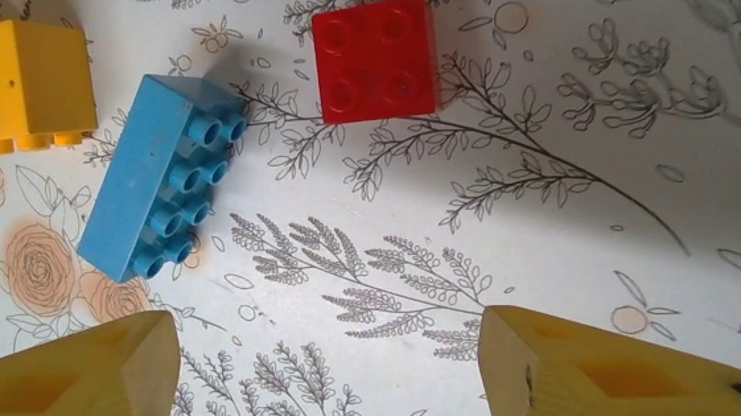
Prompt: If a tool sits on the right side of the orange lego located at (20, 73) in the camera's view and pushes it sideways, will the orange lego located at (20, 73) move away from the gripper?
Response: Yes.

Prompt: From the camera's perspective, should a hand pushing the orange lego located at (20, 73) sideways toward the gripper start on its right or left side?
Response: Left.

